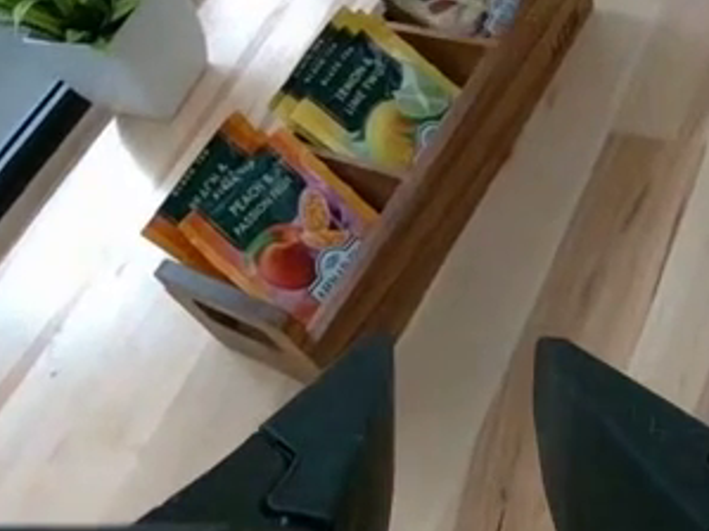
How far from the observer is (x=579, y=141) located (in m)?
0.344

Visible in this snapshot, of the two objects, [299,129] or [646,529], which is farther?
[299,129]

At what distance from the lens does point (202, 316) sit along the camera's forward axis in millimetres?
319

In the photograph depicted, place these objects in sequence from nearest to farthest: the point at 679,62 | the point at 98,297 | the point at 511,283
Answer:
the point at 511,283 → the point at 679,62 → the point at 98,297

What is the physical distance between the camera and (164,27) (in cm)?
43.0

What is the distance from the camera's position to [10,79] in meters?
2.349

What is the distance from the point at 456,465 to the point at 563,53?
0.209 metres

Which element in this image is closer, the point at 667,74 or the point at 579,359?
the point at 579,359

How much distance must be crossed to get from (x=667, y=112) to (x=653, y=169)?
0.032 metres

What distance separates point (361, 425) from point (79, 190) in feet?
1.346

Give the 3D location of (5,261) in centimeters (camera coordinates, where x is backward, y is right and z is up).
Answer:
(-43.9, -19.3, 0.2)

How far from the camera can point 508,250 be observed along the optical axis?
12.83 inches

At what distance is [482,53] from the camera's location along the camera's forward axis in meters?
0.334

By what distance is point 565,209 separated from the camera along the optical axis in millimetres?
327

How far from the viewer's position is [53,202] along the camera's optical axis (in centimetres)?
45.5

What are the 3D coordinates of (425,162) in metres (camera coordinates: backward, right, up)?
(-0.304, 0.029, 0.041)

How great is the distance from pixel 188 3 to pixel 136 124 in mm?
79

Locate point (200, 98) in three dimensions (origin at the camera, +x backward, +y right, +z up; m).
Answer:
(-0.459, -0.090, 0.099)

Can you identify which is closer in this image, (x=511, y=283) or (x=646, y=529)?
(x=646, y=529)

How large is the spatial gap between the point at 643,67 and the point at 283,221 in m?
0.187

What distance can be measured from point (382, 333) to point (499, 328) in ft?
0.154

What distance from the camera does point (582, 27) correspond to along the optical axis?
381 millimetres

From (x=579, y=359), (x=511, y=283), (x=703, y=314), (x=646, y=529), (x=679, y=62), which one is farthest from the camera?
(x=679, y=62)
